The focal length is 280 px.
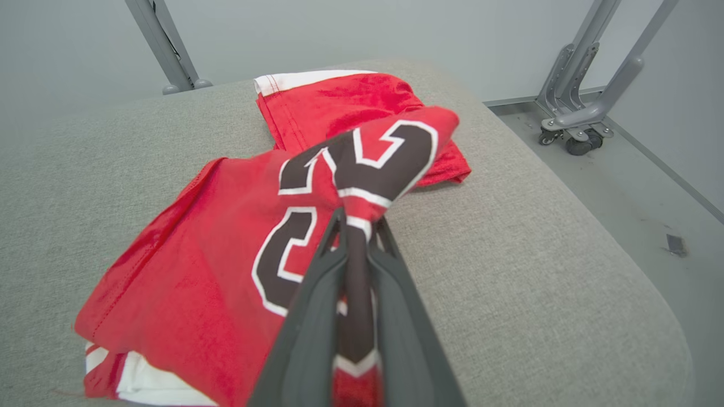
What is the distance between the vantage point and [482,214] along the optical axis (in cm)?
23.0

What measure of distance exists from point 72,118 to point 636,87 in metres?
1.10

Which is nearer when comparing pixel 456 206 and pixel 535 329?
pixel 535 329

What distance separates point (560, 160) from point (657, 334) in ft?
2.30

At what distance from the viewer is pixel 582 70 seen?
745 mm

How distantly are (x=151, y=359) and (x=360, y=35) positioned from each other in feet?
2.24

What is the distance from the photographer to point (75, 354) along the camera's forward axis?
16.3 centimetres

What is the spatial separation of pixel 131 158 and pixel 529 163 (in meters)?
0.40

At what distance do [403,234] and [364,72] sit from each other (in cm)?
18.4

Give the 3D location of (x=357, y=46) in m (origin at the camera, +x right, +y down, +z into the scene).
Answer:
(-0.010, -0.364, 0.646)

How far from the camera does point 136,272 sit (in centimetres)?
17.8

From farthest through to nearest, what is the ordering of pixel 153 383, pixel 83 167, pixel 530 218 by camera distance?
pixel 83 167, pixel 530 218, pixel 153 383

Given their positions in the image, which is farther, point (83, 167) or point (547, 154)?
point (547, 154)

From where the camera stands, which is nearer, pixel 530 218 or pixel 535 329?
pixel 535 329

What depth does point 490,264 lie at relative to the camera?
20.1 cm

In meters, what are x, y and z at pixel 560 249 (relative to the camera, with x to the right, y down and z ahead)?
(0.154, 0.037, 0.212)

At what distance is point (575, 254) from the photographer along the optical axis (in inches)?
8.24

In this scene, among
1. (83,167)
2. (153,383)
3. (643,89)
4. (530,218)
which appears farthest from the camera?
(643,89)

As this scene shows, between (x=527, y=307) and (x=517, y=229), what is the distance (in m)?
0.07

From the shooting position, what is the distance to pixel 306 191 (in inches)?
4.99

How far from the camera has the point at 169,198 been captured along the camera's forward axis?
0.23 m

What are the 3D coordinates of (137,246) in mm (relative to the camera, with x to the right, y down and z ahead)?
(-154, 31, 186)

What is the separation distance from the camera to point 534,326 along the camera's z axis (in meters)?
0.17
